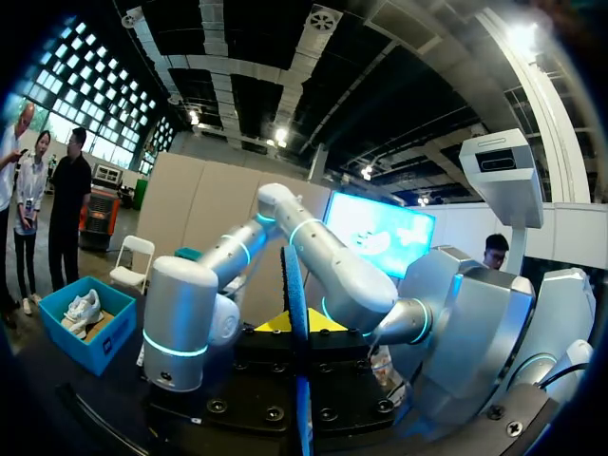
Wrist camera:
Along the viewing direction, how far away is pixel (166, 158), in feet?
About 6.8 feet.
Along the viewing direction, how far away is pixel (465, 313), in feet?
About 0.9 feet.
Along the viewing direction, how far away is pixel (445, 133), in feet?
About 13.1 feet.
